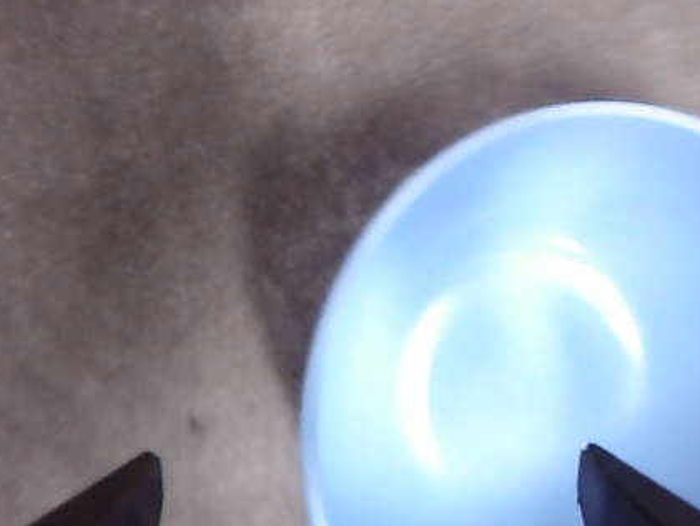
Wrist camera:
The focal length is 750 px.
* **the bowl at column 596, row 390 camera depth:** 201 mm.
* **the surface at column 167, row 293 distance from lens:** 193 mm.
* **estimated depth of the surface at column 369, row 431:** 184 mm.
